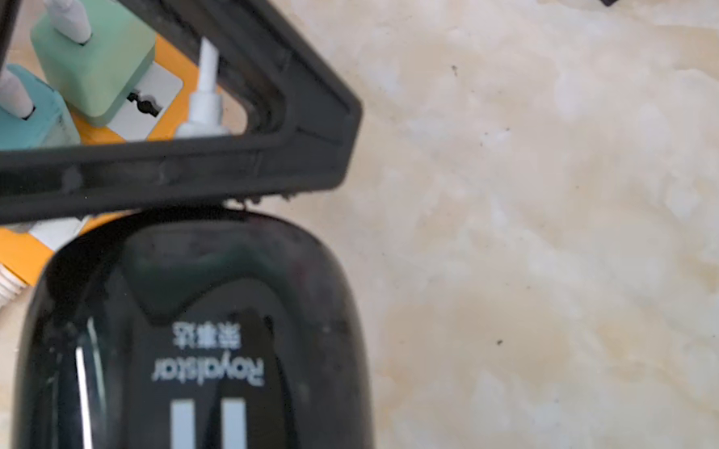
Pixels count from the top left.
Q1. What distance separates the spot at <699, 355> from the camera? Measure in m. Digits only.
A1. 0.296

Q2. How far is the spot at <649, 123> from me, looking through this camera? Measure in m. Digits only.
A2. 0.323

Q3. The spot at <679, 399> further away than the spot at <261, 85>? Answer yes or no.
A3. Yes.

Q4. Could you estimate how far the spot at <649, 392> is from the camera? Measure in m. Digits only.
A4. 0.283

Q5. I want to know how far the spot at <624, 332> is from the camera. Measure in m. Digits only.
A5. 0.287

